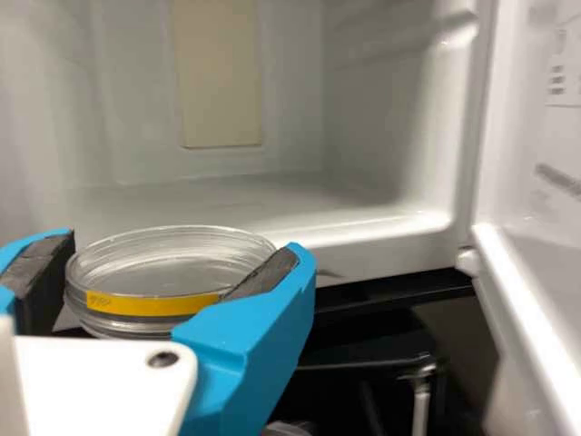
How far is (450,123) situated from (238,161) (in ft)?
0.923

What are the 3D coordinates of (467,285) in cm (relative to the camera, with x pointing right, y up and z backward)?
(10.8, -4.2, -24.9)

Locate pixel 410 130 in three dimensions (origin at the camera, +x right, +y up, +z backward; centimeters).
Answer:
(8.7, 6.3, -29.7)

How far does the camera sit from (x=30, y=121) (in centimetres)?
21.1

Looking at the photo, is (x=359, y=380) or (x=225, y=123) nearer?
(x=359, y=380)

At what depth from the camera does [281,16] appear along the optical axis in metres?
0.452

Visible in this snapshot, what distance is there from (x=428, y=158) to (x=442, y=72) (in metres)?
0.054

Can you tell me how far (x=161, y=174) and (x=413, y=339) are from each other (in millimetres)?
314

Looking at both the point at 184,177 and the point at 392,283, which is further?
the point at 184,177

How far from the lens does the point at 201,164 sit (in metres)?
0.470

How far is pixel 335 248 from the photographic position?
242 millimetres

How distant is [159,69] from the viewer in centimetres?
42.0

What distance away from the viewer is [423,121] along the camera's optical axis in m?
0.280

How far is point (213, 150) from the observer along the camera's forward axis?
1.548 ft

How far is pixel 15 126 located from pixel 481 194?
248 millimetres

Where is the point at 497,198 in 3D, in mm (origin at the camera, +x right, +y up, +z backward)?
(117, 11, -232)

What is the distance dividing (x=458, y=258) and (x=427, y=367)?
71 mm

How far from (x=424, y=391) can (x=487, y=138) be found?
160 mm

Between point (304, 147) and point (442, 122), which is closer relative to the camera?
point (442, 122)

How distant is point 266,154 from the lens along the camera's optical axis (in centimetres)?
48.9

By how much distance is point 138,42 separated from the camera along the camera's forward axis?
0.404 metres
